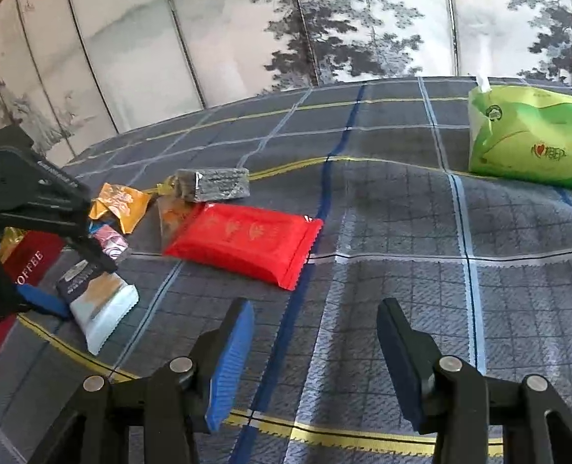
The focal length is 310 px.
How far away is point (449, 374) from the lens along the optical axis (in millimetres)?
67

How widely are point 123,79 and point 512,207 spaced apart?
57.35 inches

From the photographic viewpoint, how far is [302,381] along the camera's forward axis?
0.450 ft

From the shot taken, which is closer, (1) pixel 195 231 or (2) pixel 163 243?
(1) pixel 195 231

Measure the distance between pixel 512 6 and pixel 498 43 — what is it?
0.156 m

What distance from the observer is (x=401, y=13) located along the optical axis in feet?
2.455

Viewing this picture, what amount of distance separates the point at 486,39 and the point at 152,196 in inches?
42.41

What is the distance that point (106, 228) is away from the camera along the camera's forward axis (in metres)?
0.270

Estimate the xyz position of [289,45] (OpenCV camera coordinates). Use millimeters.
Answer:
(-1, -621, 898)

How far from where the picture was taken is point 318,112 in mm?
424

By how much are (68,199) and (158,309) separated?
0.099 m

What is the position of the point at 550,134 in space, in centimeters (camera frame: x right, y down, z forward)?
(20.3, -7.6, 16.4)

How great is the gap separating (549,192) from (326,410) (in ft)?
0.752

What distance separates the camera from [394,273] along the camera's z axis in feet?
0.561

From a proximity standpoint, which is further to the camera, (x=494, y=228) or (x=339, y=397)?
(x=494, y=228)

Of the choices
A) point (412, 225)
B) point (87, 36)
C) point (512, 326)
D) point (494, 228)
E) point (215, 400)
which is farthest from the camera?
point (87, 36)

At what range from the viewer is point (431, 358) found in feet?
0.247

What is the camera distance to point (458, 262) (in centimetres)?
16.1

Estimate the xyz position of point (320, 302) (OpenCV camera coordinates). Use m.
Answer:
(0.019, 0.040, 0.172)

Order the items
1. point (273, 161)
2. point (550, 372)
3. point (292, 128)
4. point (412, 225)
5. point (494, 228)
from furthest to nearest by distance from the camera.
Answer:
point (292, 128) > point (273, 161) > point (412, 225) > point (494, 228) > point (550, 372)

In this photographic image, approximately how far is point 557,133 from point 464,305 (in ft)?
0.545

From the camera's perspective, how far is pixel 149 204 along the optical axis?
0.336m

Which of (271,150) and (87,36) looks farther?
(87,36)
